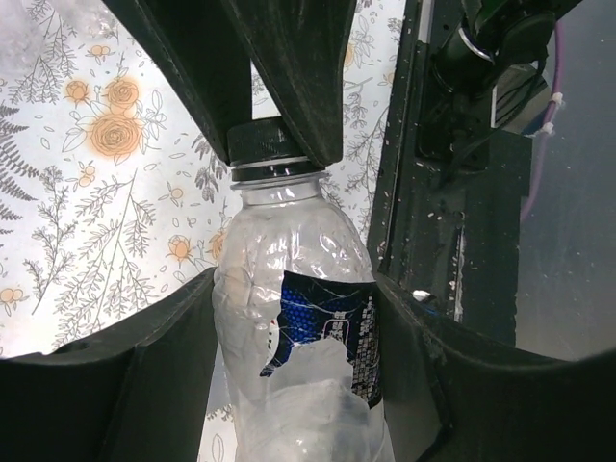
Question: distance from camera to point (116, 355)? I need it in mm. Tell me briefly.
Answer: Around 68 millimetres.

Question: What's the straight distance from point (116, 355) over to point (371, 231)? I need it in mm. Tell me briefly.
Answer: Estimated: 284 millimetres.

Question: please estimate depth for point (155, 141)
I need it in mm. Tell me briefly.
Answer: The depth is 330 millimetres.

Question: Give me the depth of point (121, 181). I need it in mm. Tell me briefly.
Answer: Approximately 318 millimetres.

